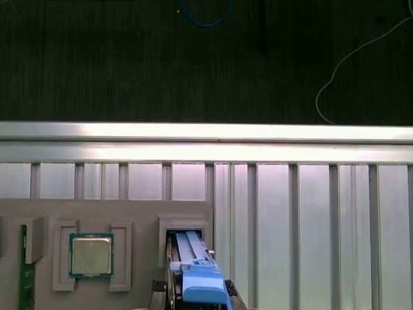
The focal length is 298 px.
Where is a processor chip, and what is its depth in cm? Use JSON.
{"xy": [92, 255], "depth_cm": 24.7}
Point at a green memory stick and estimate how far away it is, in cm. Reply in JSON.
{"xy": [26, 296], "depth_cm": 24.0}
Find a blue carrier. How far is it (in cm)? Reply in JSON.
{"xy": [197, 283], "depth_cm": 11.9}
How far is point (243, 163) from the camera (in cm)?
28.0
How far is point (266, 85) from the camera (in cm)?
110.9
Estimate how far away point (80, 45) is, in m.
1.072
